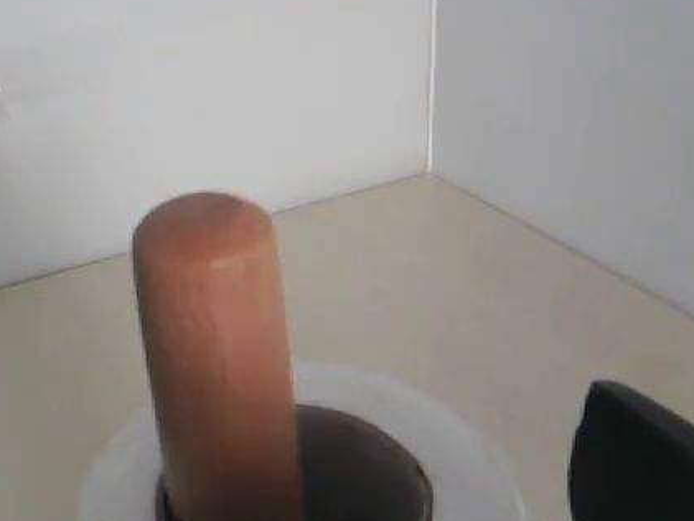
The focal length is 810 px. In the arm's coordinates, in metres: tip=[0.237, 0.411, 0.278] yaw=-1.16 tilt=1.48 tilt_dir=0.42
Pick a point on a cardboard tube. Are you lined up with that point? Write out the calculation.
Cardboard tube: pixel (205, 248)
Going straight down, the gripper lands at: (252, 433)
Offset right in the image ~ -0.004 m
Offset up in the image ~ 0.001 m
Image right, in the arm's axes = (cos(yaw), sin(yaw)) = (cos(-1.16), sin(-1.16)) = (0.399, -0.917)
Image up, in the arm's axes = (-sin(yaw), cos(yaw)) = (0.917, 0.399)
Move = offset right * image right + offset up * image up = -0.004 * (0.399, -0.917) + 0.001 * (0.917, 0.399) = (-0.001, 0.004) m
New position = tip + move = (0.237, 0.411) + (-0.001, 0.004) = (0.236, 0.415) m
Length of the move = sqrt((-0.001)**2 + 0.004**2) = 0.004 m
Lined up (within 0.02 m)? 0.004 < 0.02, so yes
